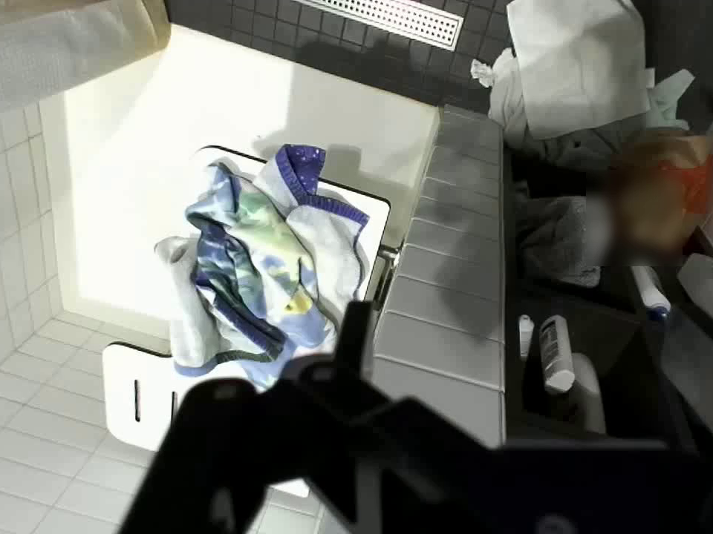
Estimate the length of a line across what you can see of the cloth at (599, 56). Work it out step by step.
Physical size ≈ 24.4 cm
Opposite edges: (520, 71), (644, 48)
Apparent size = sqrt((644 - 520)^2 + (71 - 48)^2) = 126 px
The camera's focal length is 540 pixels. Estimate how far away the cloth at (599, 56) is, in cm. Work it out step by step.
Distance from the camera = focal length * physical size / apparent size = 540 * 24.4 / 126 = 104.6 cm
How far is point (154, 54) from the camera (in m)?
1.18
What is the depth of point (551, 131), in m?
1.12
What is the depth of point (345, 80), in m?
1.17
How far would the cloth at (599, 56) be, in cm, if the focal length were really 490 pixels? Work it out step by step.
Distance from the camera = focal length * physical size / apparent size = 490 * 24.4 / 126 = 94.9 cm
